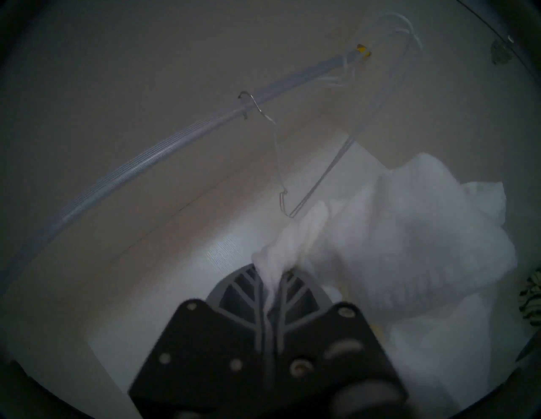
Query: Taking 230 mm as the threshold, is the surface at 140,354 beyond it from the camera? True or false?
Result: True.
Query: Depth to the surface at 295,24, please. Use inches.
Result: 12.4 in.
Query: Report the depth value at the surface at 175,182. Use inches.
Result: 16.6 in.
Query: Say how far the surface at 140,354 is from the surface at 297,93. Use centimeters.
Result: 71.1 cm.
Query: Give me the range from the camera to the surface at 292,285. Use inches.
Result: 3.9 in.
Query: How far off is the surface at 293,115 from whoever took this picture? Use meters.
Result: 0.578 m.
